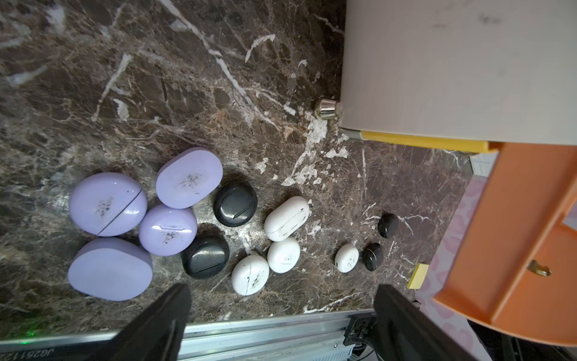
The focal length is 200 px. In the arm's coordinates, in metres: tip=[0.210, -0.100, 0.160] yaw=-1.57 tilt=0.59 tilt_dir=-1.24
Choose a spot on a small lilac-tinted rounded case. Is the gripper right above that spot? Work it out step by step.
Small lilac-tinted rounded case: at (107, 203)
Spot straight below the gripper: (206, 195)
Offset right in the image ≈ -0.077 m
Offset up in the image ≈ 0.016 m (measured parallel to the ground, though from here the point appears below the landing spot)
Image right, in the arm's axes = (cos(yaw), sin(yaw)) = (cos(-1.57), sin(-1.57)) = (0.001, -1.000)
Image up, in the arm's axes = (-sin(yaw), cos(yaw)) = (1.000, 0.001)
Move = offset right * image right + offset up * image up = -0.077 * (0.001, -1.000) + 0.016 * (1.000, 0.001) = (0.016, 0.077) m
New position = tip + move = (0.210, -0.100) + (0.016, 0.077) = (0.226, -0.023) m
Length of the move = sqrt(0.016^2 + 0.077^2) = 0.079 m
Lined up (within 0.02 m)? 0.079 >= 0.02, so no
